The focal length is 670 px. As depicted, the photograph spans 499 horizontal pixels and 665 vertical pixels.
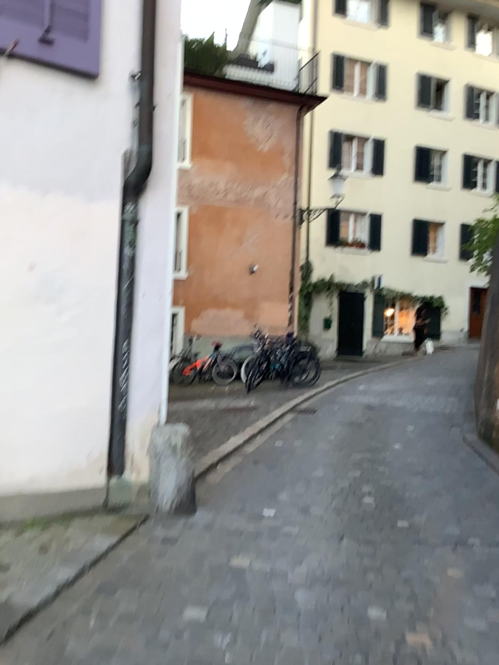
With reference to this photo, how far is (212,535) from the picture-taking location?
12.8 ft

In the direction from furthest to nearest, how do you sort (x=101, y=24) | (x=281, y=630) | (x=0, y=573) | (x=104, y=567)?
(x=101, y=24) > (x=104, y=567) > (x=0, y=573) > (x=281, y=630)

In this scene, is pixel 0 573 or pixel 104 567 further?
pixel 104 567

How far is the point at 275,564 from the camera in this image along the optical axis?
139 inches

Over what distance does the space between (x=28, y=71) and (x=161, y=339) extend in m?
1.75

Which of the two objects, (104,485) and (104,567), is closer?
(104,567)

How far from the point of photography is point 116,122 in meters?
4.15

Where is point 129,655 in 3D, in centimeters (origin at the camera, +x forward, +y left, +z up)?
(249, 44, -120)

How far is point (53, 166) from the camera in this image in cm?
390

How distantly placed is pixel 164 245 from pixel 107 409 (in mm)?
1102

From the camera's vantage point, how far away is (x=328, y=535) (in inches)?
159

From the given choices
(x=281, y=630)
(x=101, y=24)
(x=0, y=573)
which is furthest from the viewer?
(x=101, y=24)

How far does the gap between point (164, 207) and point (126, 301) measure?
662 mm

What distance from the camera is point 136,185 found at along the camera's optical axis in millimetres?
4225

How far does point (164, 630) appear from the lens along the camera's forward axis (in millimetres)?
2719

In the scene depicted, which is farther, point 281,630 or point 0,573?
point 0,573

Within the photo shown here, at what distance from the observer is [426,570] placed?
11.7 feet

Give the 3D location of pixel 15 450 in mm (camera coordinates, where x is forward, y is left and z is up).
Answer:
(3763, 1308, -662)

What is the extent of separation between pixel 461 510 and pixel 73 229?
3182mm

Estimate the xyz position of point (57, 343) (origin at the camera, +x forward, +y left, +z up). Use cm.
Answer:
(391, 112, -6)

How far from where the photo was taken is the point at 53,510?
12.7 ft

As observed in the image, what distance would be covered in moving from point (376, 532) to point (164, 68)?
127 inches

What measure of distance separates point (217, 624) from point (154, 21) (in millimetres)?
3565
